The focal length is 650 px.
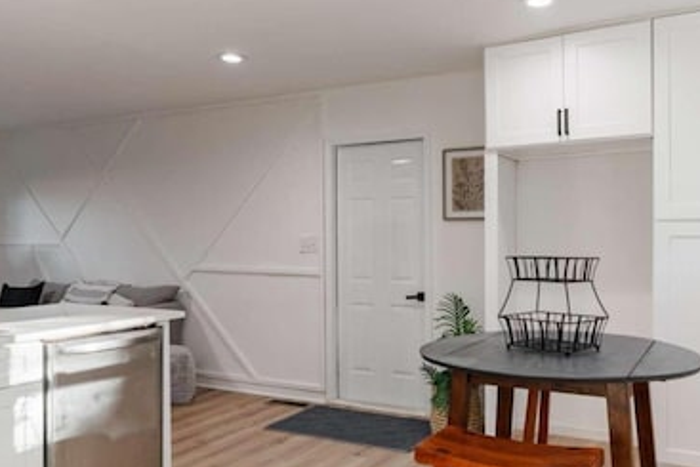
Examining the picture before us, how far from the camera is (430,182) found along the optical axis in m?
4.63

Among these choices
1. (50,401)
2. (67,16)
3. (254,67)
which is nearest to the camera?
(50,401)

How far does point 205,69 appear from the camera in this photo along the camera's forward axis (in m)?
4.60

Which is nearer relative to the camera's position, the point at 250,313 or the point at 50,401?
the point at 50,401

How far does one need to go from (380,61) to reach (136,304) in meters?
3.09

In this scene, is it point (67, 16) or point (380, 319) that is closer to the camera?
point (67, 16)

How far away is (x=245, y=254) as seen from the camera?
5594 mm

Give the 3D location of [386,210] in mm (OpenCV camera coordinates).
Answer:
(282, -171, 4908)

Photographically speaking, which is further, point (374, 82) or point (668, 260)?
point (374, 82)

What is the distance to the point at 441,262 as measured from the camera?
4.60 metres

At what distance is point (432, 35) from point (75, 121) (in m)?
4.36

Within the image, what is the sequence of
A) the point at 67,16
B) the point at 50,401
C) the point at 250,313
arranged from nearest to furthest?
1. the point at 50,401
2. the point at 67,16
3. the point at 250,313

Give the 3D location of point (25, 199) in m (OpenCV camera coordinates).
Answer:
(-3.44, -0.36, 7.20)

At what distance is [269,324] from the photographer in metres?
5.46

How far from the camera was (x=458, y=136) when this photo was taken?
4.51 meters

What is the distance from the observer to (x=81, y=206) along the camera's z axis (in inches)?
266

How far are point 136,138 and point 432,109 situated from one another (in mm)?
3082

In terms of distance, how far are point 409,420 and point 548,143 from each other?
222cm

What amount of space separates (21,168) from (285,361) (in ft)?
12.8

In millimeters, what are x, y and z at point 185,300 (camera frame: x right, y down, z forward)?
(-1468, 606, 5991)

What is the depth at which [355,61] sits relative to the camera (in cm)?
432

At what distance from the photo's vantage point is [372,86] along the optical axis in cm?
490

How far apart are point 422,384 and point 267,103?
2578 mm
